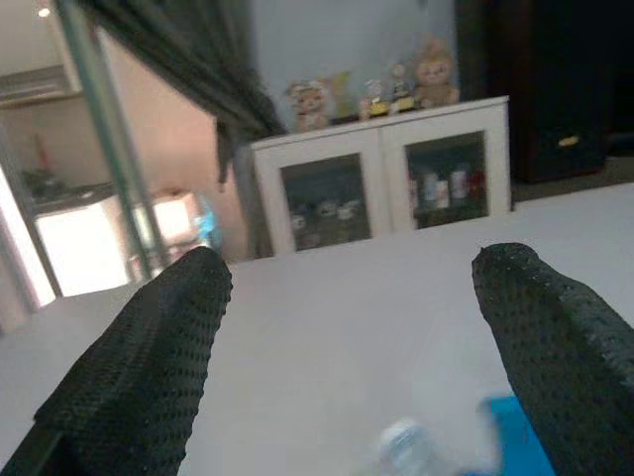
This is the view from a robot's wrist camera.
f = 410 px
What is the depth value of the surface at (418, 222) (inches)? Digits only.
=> 44
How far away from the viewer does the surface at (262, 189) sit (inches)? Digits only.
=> 41
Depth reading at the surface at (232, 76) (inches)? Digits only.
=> 45
